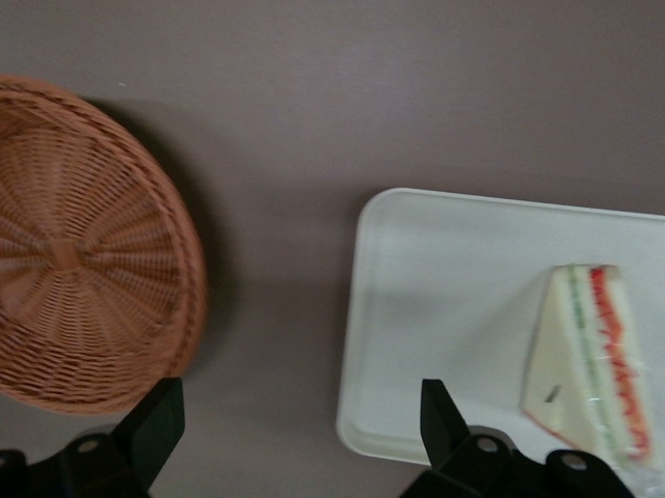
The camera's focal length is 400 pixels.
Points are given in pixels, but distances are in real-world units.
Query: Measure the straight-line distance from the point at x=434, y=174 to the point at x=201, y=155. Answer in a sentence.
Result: A string stretched from the point at x=434, y=174 to the point at x=201, y=155 would measure 0.195 m.
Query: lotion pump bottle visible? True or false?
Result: False.
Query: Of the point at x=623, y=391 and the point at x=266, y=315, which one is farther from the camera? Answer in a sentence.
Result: Given the point at x=266, y=315 and the point at x=623, y=391, the farther one from the lens is the point at x=266, y=315.
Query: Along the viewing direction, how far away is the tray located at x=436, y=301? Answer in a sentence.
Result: In camera coordinates, the tray located at x=436, y=301 has a depth of 0.353 m.
